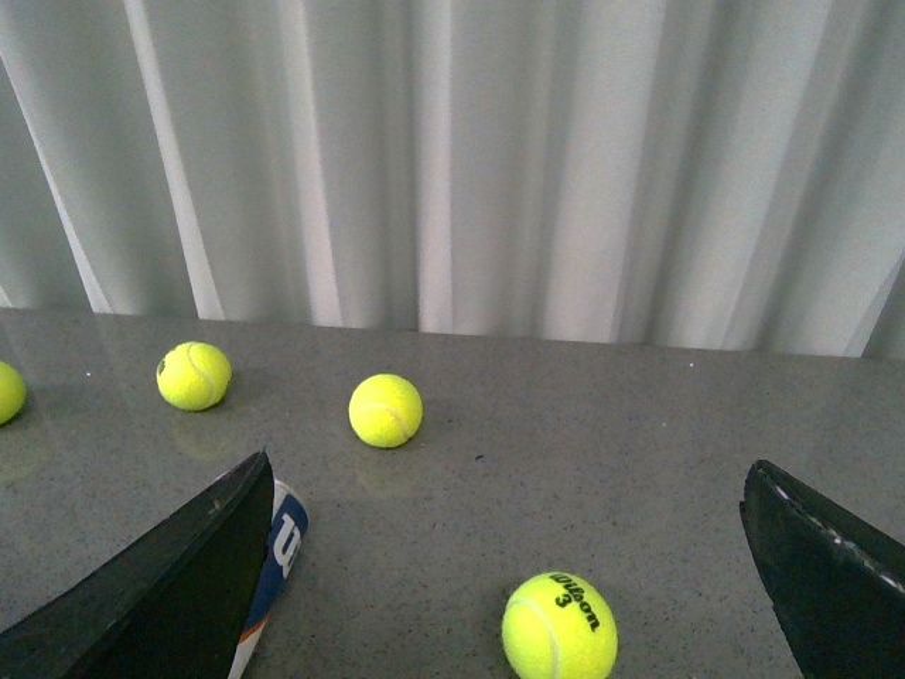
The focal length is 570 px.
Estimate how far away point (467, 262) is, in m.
0.669
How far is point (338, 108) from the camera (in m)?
0.591
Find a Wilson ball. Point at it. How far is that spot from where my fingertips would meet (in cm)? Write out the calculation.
Where the fingertips would meet: at (497, 472), depth ≈ 10.0 cm
Wilson ball: at (562, 625), depth ≈ 30.3 cm
Ahead = object depth - fingertip depth = 30.3 - 10.0 = 20.3 cm
Right of the fingertips ≈ 5.1 cm
Down from the fingertips ≈ 12.9 cm
Total distance = √(ahead² + right² + down²) = √(20.3² + 5.1² + 12.9²) = 24.6 cm
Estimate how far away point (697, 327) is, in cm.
70.2
